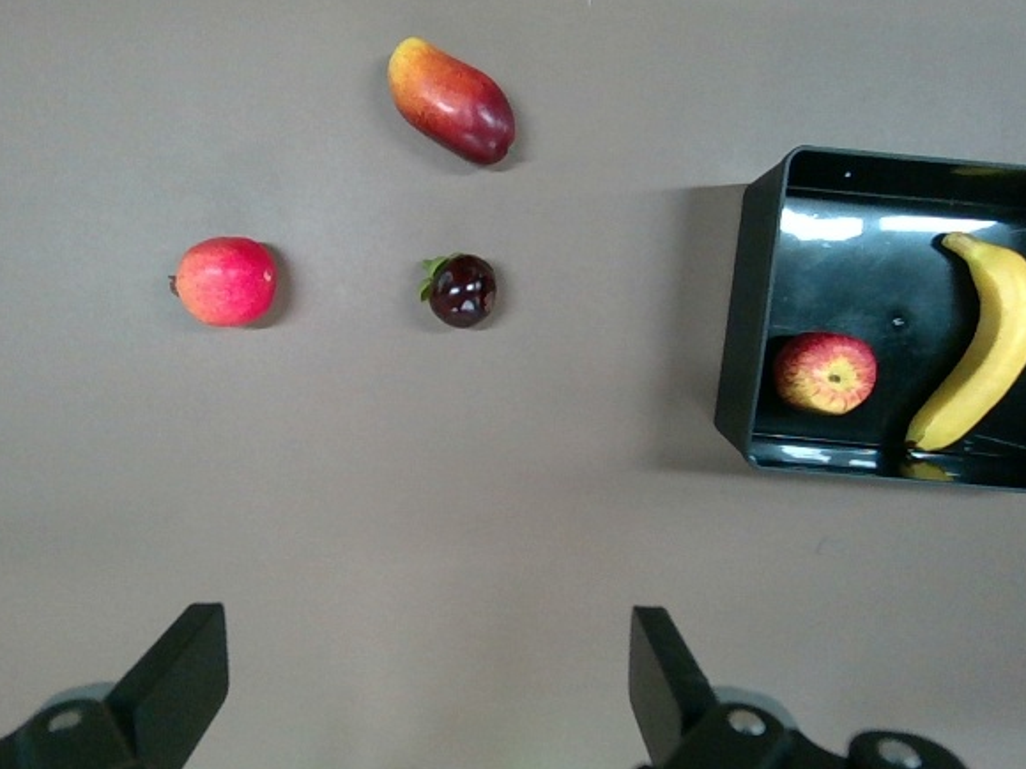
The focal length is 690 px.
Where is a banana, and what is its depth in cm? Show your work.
Pixel: (993, 361)
Edges: (961, 437), (995, 244)
Size in the image = √((995 − 961)² + (437 − 244)²) = 196 px
Real size ≈ 16.6 cm
Depth = focal length × real size / size in the image = 690 × 16.6 / 196 = 58.4 cm
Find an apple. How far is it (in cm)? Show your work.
Pixel: (825, 370)
Edges: (817, 410), (832, 332)
Size in the image = √((832 − 817)² + (410 − 332)²) = 79 px
Real size ≈ 6.4 cm
Depth = focal length × real size / size in the image = 690 × 6.4 / 79 = 55.9 cm
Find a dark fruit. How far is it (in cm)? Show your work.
Pixel: (459, 287)
Edges: (420, 290), (496, 290)
Size in the image = 496 − 420 = 76 px
Real size ≈ 6.4 cm
Depth = focal length × real size / size in the image = 690 × 6.4 / 76 = 58.1 cm
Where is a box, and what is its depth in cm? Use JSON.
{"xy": [841, 255], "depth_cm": 60.1}
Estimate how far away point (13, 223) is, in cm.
61.0
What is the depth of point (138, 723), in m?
0.114
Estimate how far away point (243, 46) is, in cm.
58.8
